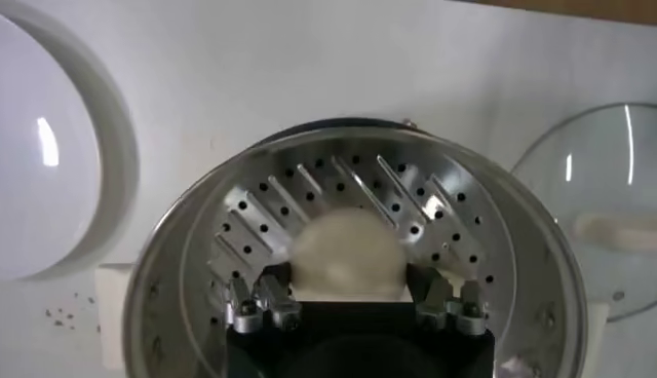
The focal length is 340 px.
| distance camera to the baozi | 22.3 centimeters |
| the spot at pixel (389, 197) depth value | 26.7 centimeters |
